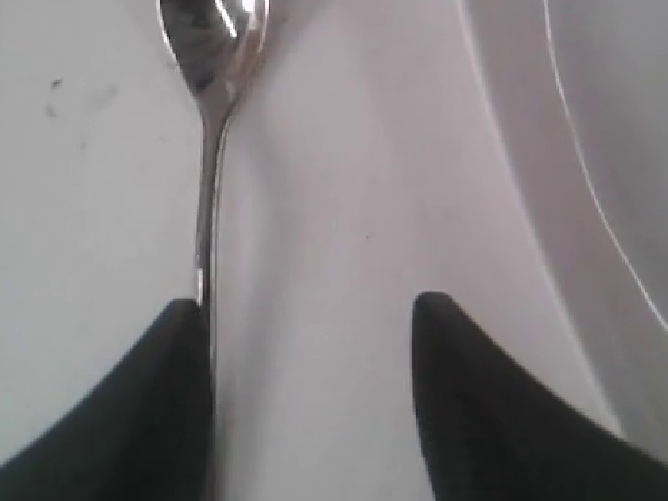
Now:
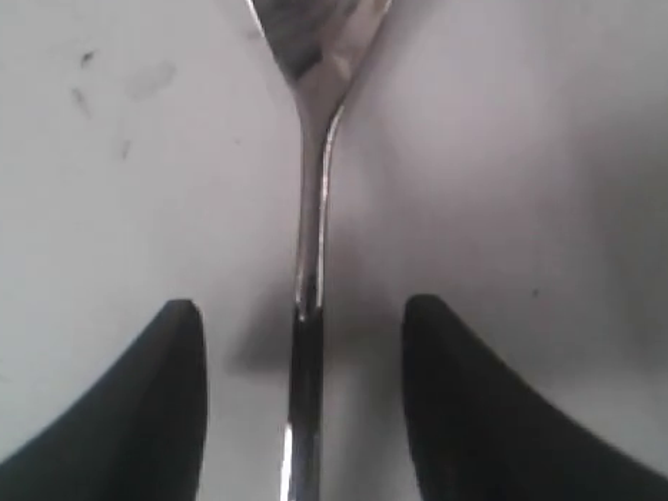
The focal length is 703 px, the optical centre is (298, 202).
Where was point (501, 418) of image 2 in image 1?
on the gripper
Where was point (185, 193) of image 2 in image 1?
[131, 192]
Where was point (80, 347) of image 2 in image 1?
[56, 303]
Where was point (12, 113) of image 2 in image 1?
[8, 136]
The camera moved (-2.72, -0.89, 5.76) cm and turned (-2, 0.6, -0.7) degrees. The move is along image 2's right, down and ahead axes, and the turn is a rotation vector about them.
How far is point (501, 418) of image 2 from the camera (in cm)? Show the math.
Same point in image 1: it moves with the camera, so can't triangulate
Estimated depth ≈ 8.2 cm
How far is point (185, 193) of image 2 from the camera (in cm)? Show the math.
Same point in image 1: (131, 192)
Lens distortion: small
Corrected for the turn = (131, 192) rotated by (2, -0.6, 0.7) degrees = (123, 165)
Disparity in x = 123 - 185 = -62 px
Pixels from centre = 123 - 298 = -175 px
Depth = (focal length * move right - pixels from centre * move ahead) / disparity = (703 * (-2.72) - (-175) * 5.76) / (-62) = (-1912.16 - (-1008)) / (-62) = -904.16 / (-62) = 14.6 cm
